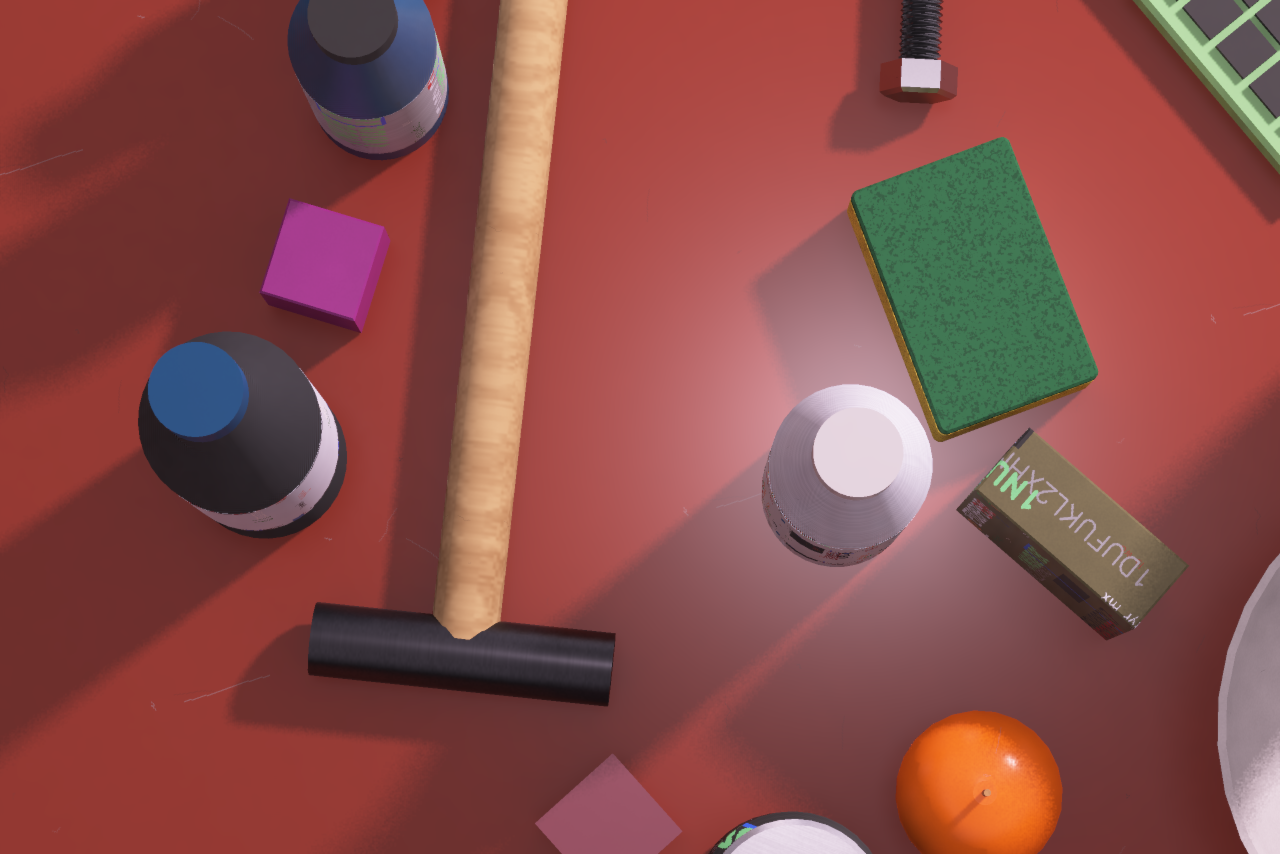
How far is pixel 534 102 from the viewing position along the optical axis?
146.5 cm

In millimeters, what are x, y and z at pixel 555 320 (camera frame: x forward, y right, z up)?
(1482, -31, 40)

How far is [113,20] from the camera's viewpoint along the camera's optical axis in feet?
4.900

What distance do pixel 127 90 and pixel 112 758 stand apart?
0.249 meters

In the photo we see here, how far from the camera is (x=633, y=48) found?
1.492 m

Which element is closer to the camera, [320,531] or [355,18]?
[355,18]

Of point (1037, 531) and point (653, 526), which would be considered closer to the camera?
point (1037, 531)

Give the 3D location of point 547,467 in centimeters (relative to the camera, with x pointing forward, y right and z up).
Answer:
(147.6, -3.4, -1.5)

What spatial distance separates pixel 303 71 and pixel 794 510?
22.9 cm

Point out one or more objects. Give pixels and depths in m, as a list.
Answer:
- sponge (971, 289): 1.447 m
- box (1072, 537): 1.385 m

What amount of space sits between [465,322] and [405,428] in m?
0.047

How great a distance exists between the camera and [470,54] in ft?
4.895

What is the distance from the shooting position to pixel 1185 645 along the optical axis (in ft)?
4.819

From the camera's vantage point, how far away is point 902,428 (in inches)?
53.23

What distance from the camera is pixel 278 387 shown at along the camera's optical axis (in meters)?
1.316

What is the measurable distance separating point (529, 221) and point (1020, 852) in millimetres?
291

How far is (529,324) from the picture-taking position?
1.464 meters
